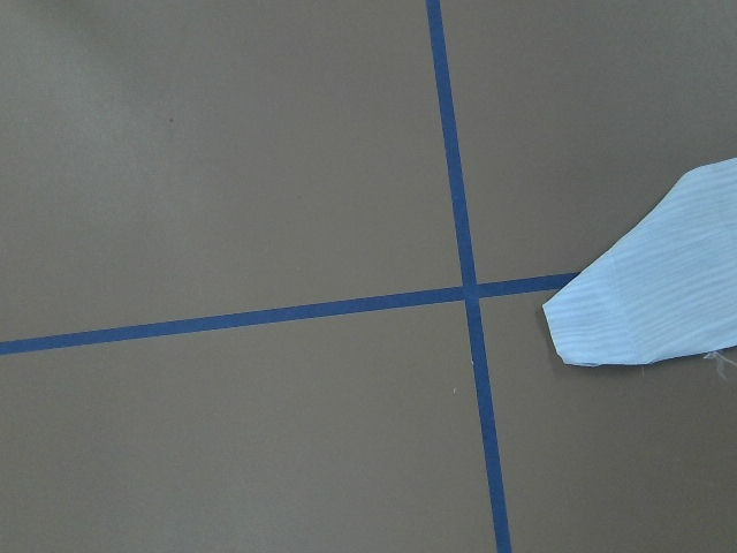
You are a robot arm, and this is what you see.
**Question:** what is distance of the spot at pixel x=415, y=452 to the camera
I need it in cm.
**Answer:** 37.9 centimeters

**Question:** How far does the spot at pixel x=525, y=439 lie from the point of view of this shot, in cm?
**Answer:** 37.0 centimeters

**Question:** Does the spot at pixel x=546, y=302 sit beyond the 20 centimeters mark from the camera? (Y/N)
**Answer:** Y

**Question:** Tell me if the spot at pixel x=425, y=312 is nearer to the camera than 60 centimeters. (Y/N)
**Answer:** Y

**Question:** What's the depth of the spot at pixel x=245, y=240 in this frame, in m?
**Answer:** 0.399 meters

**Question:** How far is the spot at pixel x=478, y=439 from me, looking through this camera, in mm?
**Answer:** 374 millimeters

